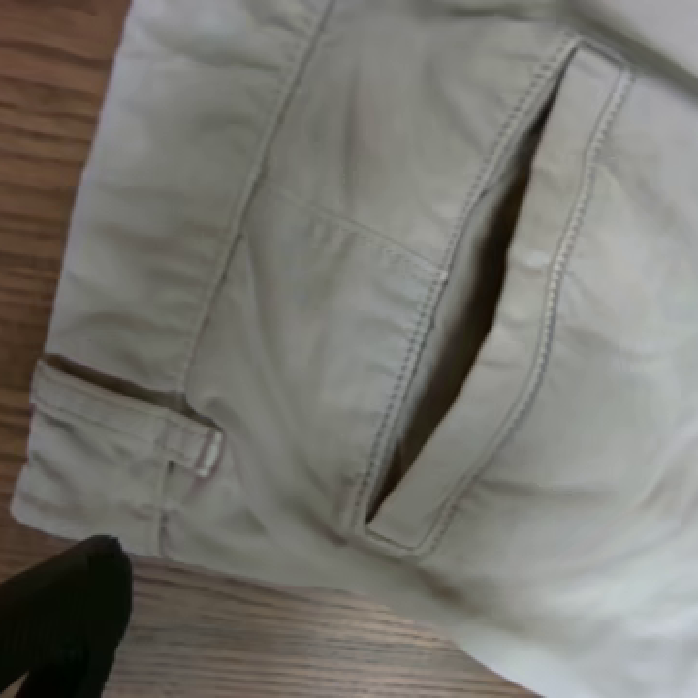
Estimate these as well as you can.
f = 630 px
How far sideways must you move the gripper to be aligned with the cloth at (555, 291)? In metres, please. No need to be exact.
=> 0.04 right
What's the approach distance from the fingertips to the cloth at (555, 291)? In metres, please. No need to be exact.
=> 0.12
